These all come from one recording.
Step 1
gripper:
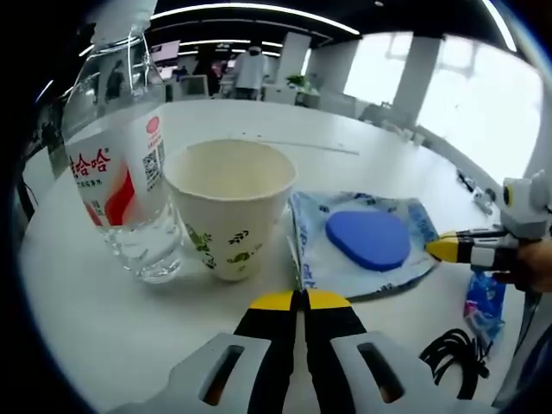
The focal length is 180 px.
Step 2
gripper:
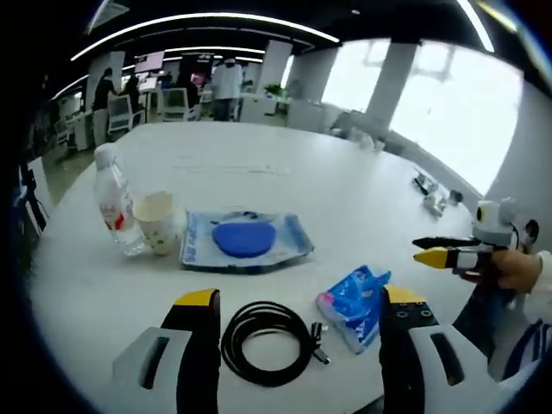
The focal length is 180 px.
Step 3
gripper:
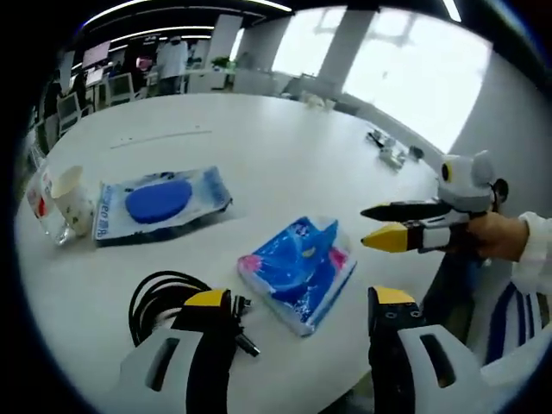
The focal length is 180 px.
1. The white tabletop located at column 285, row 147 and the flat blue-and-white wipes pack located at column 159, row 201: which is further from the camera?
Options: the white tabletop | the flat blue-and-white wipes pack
the white tabletop
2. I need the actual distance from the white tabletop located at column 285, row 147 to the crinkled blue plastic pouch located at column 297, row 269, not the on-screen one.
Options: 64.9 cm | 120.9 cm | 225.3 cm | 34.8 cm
34.8 cm
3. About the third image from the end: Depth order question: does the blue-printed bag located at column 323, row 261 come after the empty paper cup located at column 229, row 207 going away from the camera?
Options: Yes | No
Yes
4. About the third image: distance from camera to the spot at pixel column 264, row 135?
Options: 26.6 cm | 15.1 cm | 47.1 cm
47.1 cm
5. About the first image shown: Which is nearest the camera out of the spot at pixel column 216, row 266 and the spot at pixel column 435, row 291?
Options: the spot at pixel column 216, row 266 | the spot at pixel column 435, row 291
the spot at pixel column 216, row 266
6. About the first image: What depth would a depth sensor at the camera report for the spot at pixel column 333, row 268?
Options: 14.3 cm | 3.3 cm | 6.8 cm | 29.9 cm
14.3 cm
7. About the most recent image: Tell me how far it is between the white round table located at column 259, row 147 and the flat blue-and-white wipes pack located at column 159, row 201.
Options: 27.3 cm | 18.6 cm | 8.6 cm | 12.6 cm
27.3 cm
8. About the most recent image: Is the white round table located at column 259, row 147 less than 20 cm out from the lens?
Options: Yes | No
No
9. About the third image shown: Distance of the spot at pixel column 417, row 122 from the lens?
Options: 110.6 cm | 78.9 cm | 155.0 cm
155.0 cm
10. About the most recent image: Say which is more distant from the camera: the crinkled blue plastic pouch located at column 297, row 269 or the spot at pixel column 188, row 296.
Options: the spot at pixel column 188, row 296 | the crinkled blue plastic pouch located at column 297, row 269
the crinkled blue plastic pouch located at column 297, row 269
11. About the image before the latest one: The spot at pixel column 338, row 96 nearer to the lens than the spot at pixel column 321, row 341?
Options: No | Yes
No
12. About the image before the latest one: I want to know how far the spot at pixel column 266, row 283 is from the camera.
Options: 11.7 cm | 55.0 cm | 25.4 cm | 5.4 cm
25.4 cm
